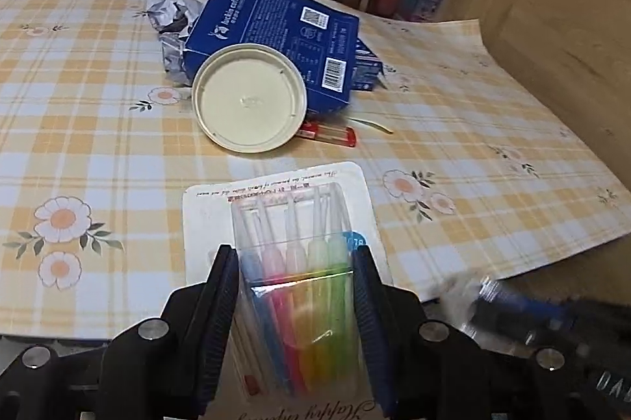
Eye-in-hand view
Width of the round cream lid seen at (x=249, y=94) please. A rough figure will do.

4 inches.

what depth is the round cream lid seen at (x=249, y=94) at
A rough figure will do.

13 inches.

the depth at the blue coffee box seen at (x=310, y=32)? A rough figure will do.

15 inches.

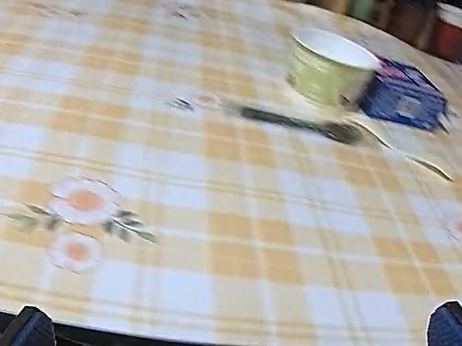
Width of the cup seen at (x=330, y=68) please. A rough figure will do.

3 inches.

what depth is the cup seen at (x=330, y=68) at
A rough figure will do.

16 inches.

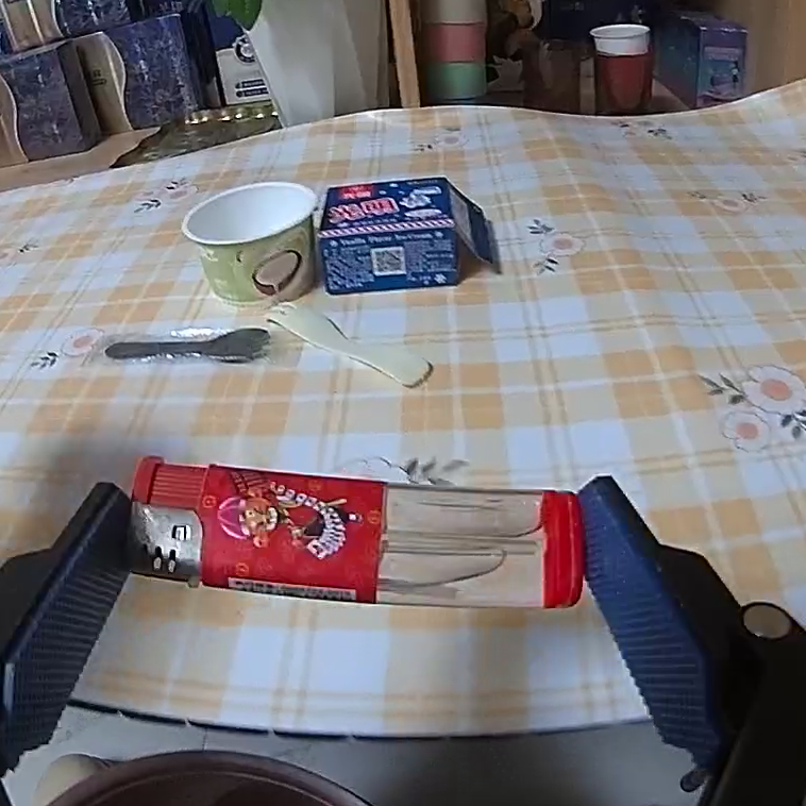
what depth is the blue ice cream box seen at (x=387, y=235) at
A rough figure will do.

15 inches.

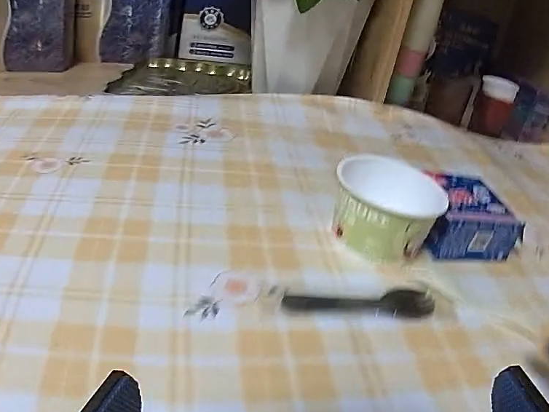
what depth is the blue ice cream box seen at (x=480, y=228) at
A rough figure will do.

14 inches.

